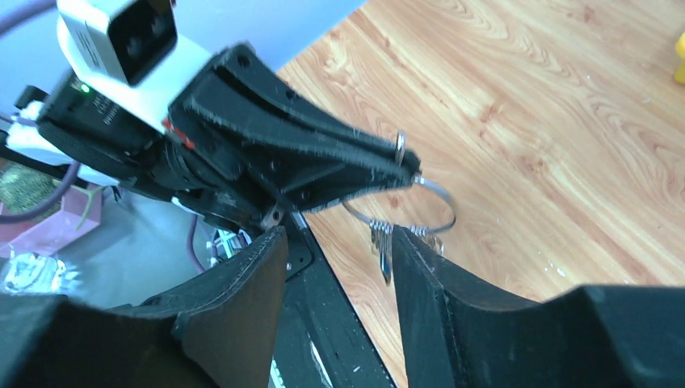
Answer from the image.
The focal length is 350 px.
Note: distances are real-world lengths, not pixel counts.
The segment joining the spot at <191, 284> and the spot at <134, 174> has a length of two hundred thirteen millimetres.
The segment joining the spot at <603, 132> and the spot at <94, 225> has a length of eight hundred three millimetres.
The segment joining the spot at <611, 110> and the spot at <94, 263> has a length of eight hundred twenty-one millimetres.
